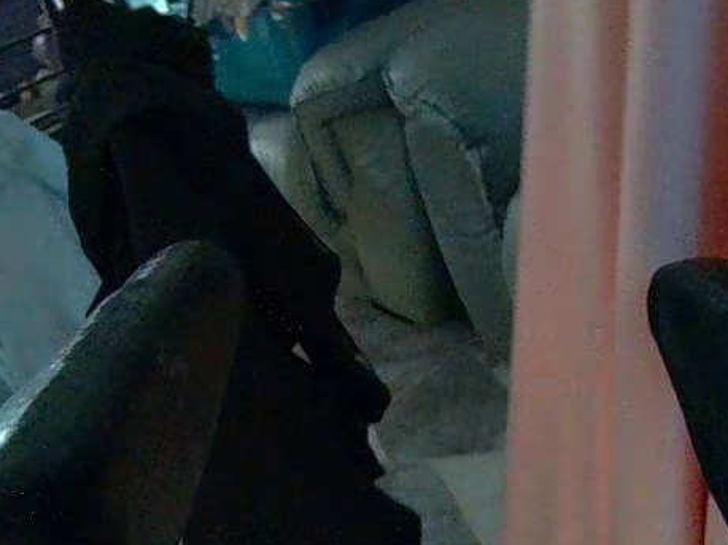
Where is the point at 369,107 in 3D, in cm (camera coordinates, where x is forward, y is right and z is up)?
(88.3, 0.7, 23.2)

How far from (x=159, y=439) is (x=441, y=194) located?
80.3 cm

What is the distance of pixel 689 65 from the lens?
0.09 m

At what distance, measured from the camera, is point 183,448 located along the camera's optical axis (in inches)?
2.98

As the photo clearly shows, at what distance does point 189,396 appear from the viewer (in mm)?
77

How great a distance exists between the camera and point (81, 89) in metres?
0.38

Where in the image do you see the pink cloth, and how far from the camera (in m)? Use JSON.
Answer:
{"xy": [646, 183], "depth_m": 0.097}

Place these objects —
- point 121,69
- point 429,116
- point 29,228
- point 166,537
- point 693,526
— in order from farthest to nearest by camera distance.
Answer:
1. point 429,116
2. point 29,228
3. point 121,69
4. point 693,526
5. point 166,537

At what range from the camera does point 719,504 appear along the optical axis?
3.10 inches

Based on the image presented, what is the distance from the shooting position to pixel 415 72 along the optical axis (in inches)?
30.69

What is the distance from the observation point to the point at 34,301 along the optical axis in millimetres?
474

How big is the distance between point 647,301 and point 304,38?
94.6 cm

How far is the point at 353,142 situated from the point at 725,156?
87.3 cm

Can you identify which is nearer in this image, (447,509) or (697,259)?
(697,259)

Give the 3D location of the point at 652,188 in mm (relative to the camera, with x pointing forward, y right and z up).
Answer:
(96, 45, 13)

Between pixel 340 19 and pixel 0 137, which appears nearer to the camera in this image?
pixel 0 137

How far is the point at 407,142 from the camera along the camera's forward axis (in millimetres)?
855

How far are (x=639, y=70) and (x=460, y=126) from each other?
660 mm
